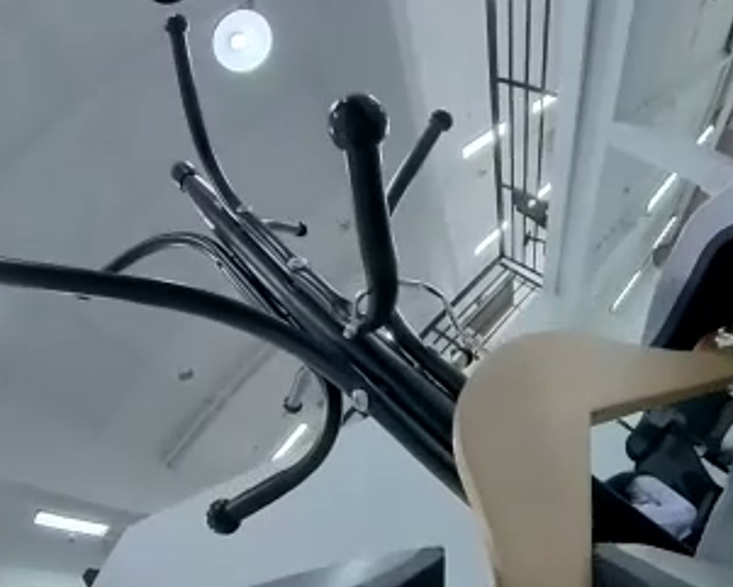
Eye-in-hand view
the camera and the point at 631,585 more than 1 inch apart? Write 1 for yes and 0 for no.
1
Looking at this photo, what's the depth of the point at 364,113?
148 millimeters
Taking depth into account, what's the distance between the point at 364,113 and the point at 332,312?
132 millimeters
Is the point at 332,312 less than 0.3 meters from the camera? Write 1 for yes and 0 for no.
1
